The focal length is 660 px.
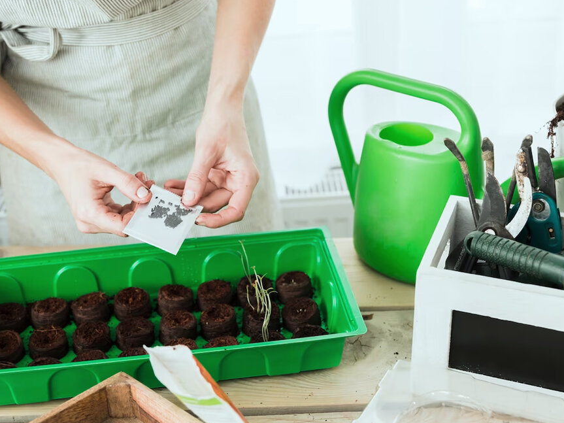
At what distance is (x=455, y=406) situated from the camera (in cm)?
73

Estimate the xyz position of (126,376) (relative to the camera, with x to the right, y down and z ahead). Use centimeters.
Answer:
(-18, 19, 75)

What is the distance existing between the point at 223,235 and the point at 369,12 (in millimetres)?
896

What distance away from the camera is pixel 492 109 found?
1.92 m

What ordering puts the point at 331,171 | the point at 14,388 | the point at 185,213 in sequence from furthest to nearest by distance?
the point at 331,171, the point at 185,213, the point at 14,388

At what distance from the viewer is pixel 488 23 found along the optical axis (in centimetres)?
181

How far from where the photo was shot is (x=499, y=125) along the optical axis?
1972mm

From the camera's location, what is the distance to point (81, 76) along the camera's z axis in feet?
3.98

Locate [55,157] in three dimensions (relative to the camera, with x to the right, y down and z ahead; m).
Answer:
(-0.34, -0.08, 1.00)

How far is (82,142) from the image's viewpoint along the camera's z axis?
1276 millimetres

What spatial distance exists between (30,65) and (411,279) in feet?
2.58

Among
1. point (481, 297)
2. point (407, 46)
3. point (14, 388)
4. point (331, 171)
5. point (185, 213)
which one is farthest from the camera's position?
point (331, 171)

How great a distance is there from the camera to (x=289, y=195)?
209cm

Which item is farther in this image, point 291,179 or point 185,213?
point 291,179

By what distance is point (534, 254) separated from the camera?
26.4 inches

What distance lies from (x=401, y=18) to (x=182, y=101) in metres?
0.77

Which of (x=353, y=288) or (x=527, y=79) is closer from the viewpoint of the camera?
(x=353, y=288)

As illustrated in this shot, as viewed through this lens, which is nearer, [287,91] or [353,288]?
[353,288]

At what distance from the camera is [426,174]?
0.95 meters

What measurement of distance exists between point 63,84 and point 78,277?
0.39 meters

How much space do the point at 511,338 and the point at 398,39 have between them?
126 centimetres

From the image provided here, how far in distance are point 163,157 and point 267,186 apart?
0.23 m

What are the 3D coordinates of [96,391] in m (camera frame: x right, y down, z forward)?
(-0.21, 0.20, 0.74)
